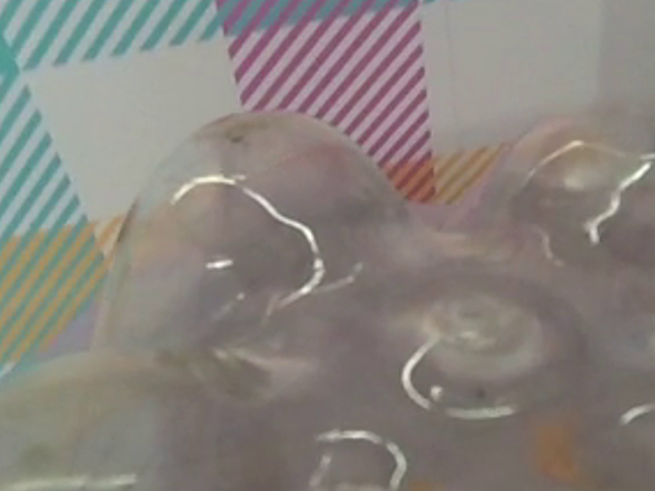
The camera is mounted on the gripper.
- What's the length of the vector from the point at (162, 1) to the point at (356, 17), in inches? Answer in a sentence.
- The vector from the point at (162, 1) to the point at (356, 17) has a length of 3.2 in.
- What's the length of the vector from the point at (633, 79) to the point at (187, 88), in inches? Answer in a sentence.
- The vector from the point at (633, 79) to the point at (187, 88) has a length of 8.6 in.
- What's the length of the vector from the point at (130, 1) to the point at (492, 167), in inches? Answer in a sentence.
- The vector from the point at (130, 1) to the point at (492, 167) has a length of 7.7 in.
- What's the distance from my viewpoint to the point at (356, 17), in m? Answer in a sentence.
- The distance from the camera to the point at (356, 17) is 0.408 m.
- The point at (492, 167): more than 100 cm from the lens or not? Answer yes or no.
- No
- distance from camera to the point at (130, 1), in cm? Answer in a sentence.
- The point at (130, 1) has a depth from the camera of 39.2 cm.
